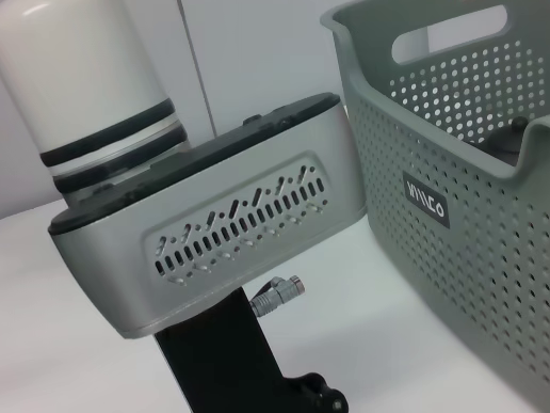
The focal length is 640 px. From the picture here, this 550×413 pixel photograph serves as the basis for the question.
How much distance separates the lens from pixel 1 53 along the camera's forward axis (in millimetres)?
226

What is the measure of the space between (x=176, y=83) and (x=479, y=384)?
520 millimetres

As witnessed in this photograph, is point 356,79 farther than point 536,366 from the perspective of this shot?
Yes

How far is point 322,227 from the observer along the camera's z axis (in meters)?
0.243

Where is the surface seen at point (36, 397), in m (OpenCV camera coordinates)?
(-0.175, 0.140, 0.482)

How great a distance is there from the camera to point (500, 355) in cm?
39.2

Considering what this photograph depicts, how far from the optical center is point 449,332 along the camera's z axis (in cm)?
45.3

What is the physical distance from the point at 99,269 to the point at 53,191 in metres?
0.604

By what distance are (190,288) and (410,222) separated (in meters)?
0.251

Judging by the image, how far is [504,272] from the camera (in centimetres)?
35.6

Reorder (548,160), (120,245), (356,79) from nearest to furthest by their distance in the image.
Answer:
(120,245), (548,160), (356,79)

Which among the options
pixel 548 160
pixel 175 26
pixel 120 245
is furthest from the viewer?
pixel 175 26

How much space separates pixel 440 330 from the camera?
45.7 cm

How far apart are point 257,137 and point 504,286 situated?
0.202 m

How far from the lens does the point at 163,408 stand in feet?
1.466

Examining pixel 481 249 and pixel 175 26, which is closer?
pixel 481 249

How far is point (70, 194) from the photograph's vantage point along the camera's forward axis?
24.0cm

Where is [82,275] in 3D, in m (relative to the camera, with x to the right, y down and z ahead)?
(-0.065, 0.023, 0.220)

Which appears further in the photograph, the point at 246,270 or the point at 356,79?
the point at 356,79

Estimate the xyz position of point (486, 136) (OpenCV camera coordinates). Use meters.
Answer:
(0.200, -0.066, 0.609)

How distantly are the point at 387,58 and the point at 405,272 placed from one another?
184 mm

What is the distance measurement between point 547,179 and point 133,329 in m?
0.190

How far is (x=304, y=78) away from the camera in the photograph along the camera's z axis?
84.3cm
